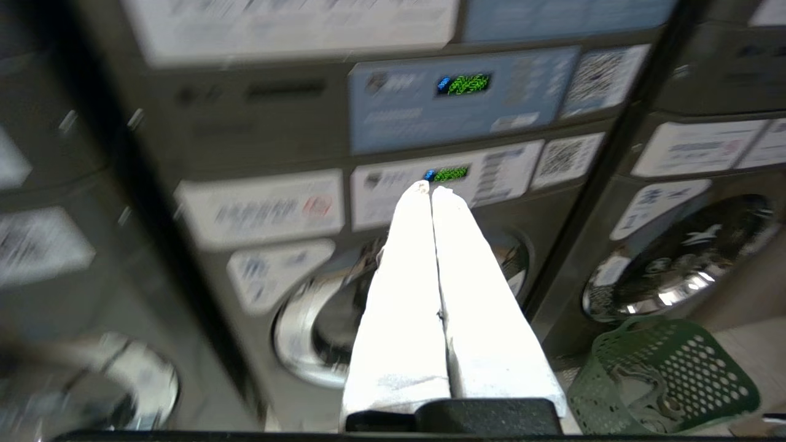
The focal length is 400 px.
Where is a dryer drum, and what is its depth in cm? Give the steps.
Position in the image: (691, 252)
Edges: (582, 305), (772, 218)
Size in pixels = sqrt((772 - 582)^2 + (305 - 218)^2) = 209 px
Real size ≈ 49.5 cm
Depth = focal length * real size / size in pixels = 400 * 49.5 / 209 = 94.7 cm
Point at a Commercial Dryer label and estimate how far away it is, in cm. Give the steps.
Position in the image: (279, 207)
Edges: (185, 217), (342, 203)
Size in pixels = sqrt((342 - 185)^2 + (217 - 203)^2) = 158 px
Real size ≈ 19.9 cm
Depth = focal length * real size / size in pixels = 400 * 19.9 / 158 = 50.4 cm
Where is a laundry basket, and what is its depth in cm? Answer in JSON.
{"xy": [661, 384], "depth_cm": 125.2}
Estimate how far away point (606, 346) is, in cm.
117.6
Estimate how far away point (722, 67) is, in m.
0.563
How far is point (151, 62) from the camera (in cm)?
36.4
